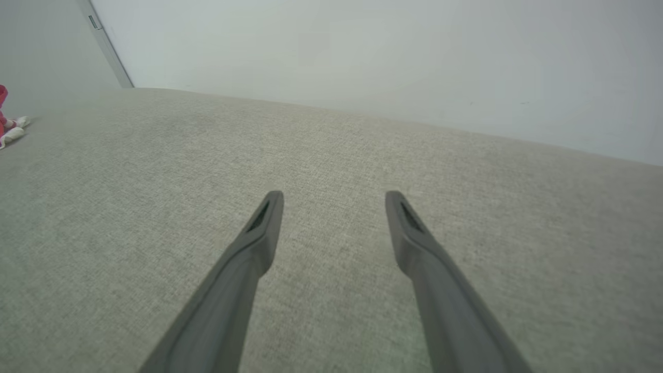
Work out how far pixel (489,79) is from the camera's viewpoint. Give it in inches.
Roughly 14.5 in.

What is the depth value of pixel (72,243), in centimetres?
Roughly 15.1 cm.

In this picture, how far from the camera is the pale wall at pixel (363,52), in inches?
Roughly 16.7 in.

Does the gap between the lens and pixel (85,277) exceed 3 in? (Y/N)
Y.

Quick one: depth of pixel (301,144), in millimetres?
Roughly 230 mm.

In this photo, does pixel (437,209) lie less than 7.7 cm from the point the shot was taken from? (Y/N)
N.

